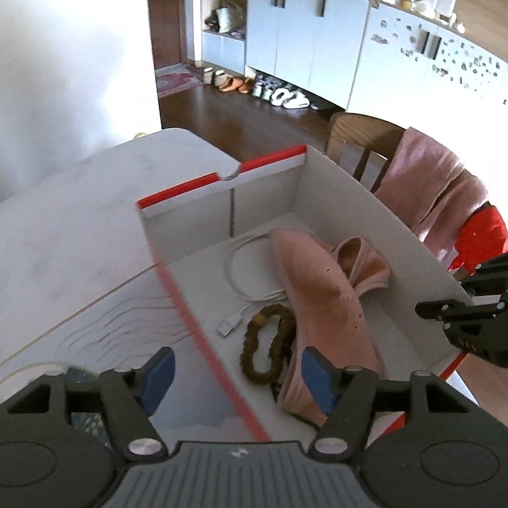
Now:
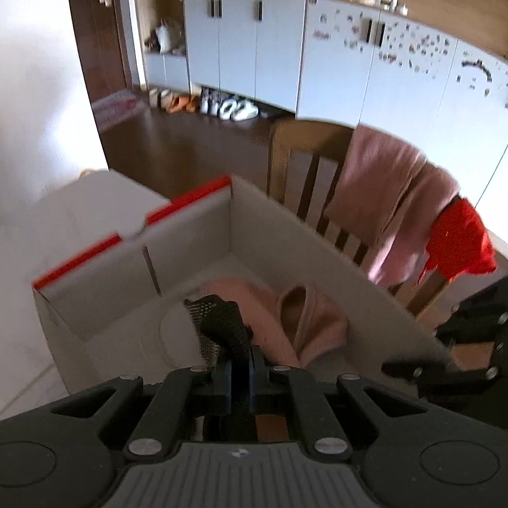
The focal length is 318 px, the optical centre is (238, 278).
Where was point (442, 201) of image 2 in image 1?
[474, 205]
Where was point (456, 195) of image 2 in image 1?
[486, 202]
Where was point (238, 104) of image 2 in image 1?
[291, 93]
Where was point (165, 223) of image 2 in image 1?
[253, 172]
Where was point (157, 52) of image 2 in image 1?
[216, 32]
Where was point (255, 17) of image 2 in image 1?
[317, 13]
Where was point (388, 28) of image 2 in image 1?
[444, 42]
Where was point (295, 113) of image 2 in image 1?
[345, 109]
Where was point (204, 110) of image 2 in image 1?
[256, 94]
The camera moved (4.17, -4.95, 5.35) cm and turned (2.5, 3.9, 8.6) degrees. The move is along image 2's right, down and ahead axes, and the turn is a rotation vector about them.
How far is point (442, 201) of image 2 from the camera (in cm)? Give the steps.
Same point in image 1: (474, 205)
Lens distortion: too large to triangulate
Depth ≈ 42.4 cm
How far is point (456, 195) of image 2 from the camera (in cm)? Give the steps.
Same point in image 1: (486, 202)
Lens distortion: too large to triangulate
Depth ≈ 41.9 cm
